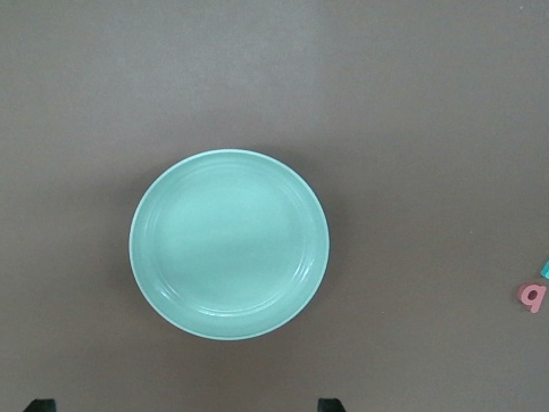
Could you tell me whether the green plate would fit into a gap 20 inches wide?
Yes.
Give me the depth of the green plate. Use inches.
17.8 inches.
